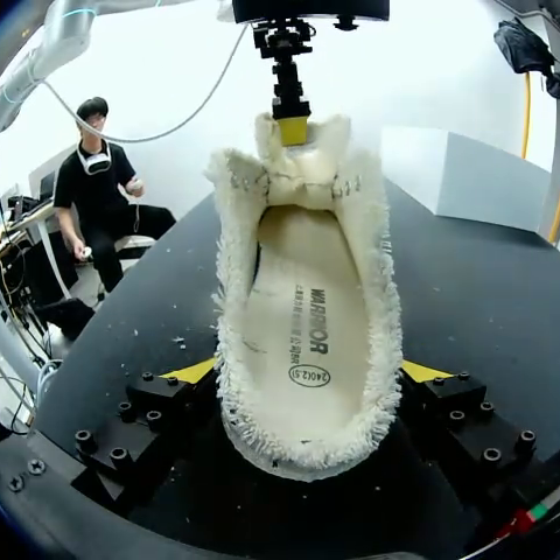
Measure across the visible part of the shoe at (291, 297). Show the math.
Real span ≈ 7.1 cm
Edge pixels: (217, 301), (395, 292)
Apparent span = √((395 - 217)² + (301 - 292)²) = 178 px
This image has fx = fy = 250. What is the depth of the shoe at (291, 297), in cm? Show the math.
Depth = focal length × real span / apparent span = 250 × 7.1 / 178 = 10.0 cm
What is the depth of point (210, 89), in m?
1.076
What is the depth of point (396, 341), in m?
0.085
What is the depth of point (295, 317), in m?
0.122
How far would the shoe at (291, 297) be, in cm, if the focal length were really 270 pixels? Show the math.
Depth = focal length × real span / apparent span = 270 × 7.1 / 178 = 10.8 cm
